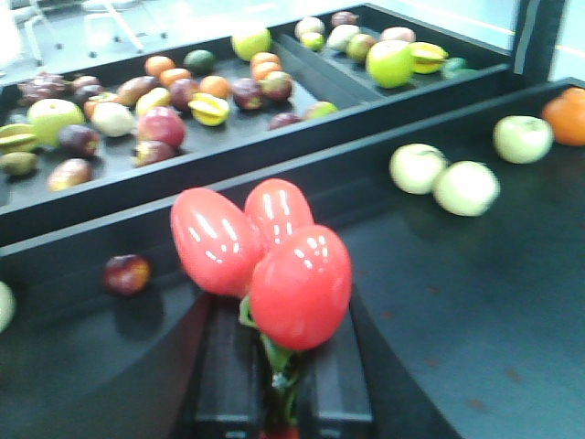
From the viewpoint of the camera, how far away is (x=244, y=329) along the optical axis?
107 millimetres

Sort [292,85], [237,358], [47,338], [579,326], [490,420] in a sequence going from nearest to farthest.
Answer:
[237,358]
[490,420]
[579,326]
[47,338]
[292,85]

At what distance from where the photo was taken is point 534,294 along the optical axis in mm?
560

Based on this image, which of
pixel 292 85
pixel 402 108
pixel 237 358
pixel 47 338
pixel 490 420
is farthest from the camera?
pixel 292 85

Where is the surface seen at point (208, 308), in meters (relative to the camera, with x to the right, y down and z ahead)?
(-0.019, 0.028, 0.116)

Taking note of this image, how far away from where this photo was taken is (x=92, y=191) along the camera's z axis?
77.2 centimetres

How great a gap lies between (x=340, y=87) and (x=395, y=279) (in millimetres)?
633

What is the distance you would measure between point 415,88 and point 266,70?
36.9cm

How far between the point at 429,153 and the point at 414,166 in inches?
1.31

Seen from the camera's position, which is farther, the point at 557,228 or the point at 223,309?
the point at 557,228

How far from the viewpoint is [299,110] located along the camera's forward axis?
42.55 inches

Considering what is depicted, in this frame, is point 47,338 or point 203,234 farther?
point 47,338

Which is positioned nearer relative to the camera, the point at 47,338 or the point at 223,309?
the point at 223,309

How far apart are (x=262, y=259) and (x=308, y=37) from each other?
54.56 inches

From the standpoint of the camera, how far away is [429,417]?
74mm

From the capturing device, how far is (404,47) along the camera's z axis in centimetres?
106.0

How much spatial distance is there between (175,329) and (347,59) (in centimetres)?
128.3

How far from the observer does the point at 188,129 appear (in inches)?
42.07

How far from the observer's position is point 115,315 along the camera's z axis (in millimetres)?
627

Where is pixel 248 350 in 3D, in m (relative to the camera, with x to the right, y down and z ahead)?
(-0.008, 0.034, 0.102)

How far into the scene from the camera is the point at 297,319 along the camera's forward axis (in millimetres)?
94

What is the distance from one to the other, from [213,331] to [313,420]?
1.33 inches

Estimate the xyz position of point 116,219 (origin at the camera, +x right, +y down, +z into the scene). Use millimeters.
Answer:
(-253, 31, 692)
